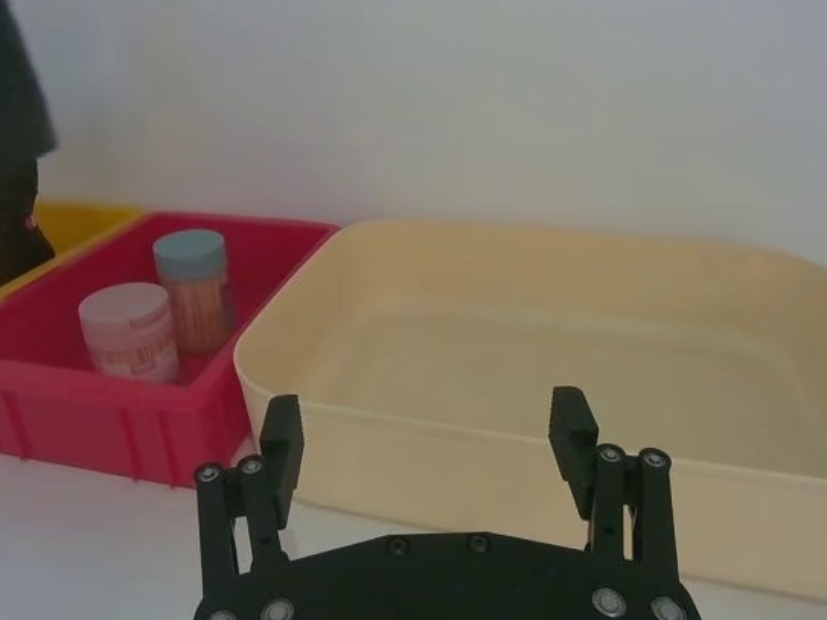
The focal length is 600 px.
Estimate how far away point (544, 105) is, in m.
0.433
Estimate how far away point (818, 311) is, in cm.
38.7
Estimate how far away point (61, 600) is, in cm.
26.9
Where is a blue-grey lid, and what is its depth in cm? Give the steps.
Pixel: (192, 255)
Edge pixels: (156, 255), (226, 255)
Size in pixels = 226 - 156 = 70 px
Actual size ≈ 4.7 cm
Depth = focal length · actual size / size in pixels = 600 · 4.7 / 70 = 40.3 cm
